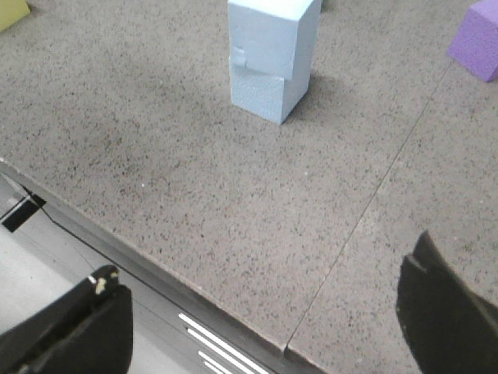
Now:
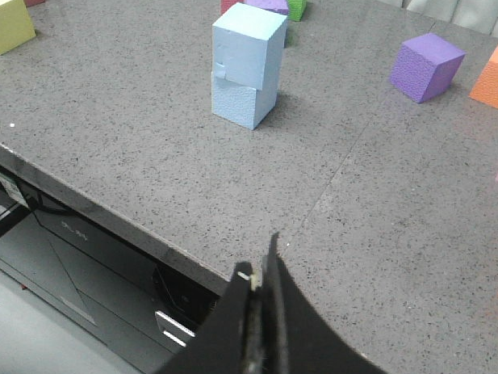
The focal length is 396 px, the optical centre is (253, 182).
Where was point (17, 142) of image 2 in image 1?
[8, 148]
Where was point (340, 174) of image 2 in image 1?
[388, 181]
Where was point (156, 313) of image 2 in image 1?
[178, 317]
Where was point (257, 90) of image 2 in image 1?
[285, 80]
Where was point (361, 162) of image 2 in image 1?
[415, 165]
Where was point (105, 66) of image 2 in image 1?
[108, 47]
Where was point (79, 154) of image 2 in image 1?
[77, 162]
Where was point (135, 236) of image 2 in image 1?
[142, 263]
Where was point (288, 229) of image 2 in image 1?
[324, 258]
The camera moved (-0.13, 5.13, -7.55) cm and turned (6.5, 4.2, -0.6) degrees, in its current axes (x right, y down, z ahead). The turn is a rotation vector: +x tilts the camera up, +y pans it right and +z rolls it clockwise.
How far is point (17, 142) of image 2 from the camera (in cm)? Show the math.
In image 1: (8, 148)
Lens distortion: small
Corrected for the turn = (8, 148) rotated by (-6.5, -4.2, 0.6) degrees = (-33, 190)
Disparity in x = -33 - 17 = -50 px
Pixels from centre = -33 - 253 = -286 px
Depth = (focal length * move right - pixels from centre * move ahead) / disparity = (396 * (-0.13) - (-286) * (-7.55)) / (-50) = (-51.48 - 2159.3) / (-50) = -2210.78 / (-50) = 44.2 cm
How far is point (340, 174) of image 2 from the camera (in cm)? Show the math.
In image 1: (388, 181)
Lens distortion: small
Corrected for the turn = (388, 181) rotated by (-6.5, -4.2, 0.6) degrees = (357, 227)
Disparity in y = 227 - 174 = 53 px
Pixels from centre = 227 - 182 = 45 px
Depth = (focal length * move down - pixels from centre * move ahead) / disparity = (396 * 5.13 - 45 * (-7.55)) / 53 = (2031.48 - (-339.75)) / 53 = 2371.23 / 53 = 44.7 cm
